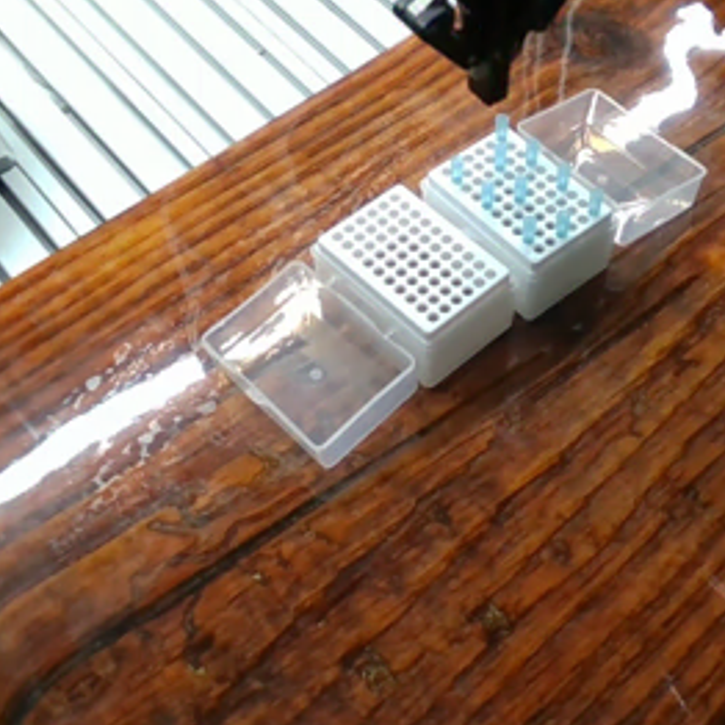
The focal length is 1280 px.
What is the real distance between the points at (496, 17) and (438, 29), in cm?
3.7
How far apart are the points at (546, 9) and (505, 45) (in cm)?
3.1
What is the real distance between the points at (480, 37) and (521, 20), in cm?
2.5
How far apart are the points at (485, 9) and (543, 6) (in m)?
0.050
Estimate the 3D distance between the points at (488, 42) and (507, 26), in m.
0.016
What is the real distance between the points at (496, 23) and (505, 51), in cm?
3.6
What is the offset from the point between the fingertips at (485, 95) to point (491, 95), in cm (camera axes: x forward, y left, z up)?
-1.6, -0.3, -0.3
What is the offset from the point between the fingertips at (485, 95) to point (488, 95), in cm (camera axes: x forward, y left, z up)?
-1.6, -0.2, -0.3
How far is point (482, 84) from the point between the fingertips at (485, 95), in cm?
2.1
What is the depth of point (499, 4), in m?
0.686
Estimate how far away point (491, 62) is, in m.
0.725
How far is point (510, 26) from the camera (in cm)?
71.4
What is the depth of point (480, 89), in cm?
74.7
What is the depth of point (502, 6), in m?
0.689
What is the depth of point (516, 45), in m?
0.729
